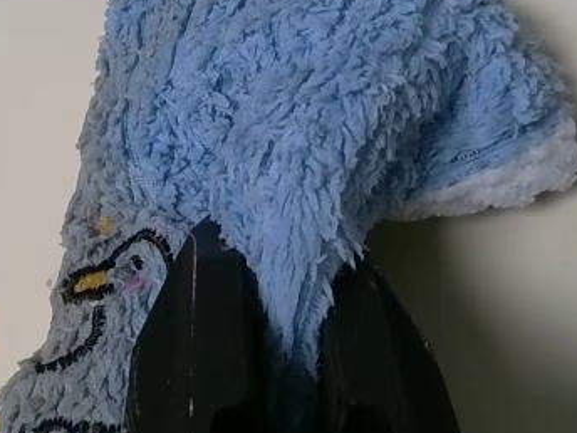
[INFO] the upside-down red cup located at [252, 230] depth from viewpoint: not in the image
[INFO] pixel [274, 329] distance from lens: 9 centimetres
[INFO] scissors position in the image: scissors not found
[INFO] sensor-to-rag located at [322, 173] distance: 10 centimetres
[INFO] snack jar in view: no
[INFO] depth at pixel [436, 17]: 11 centimetres
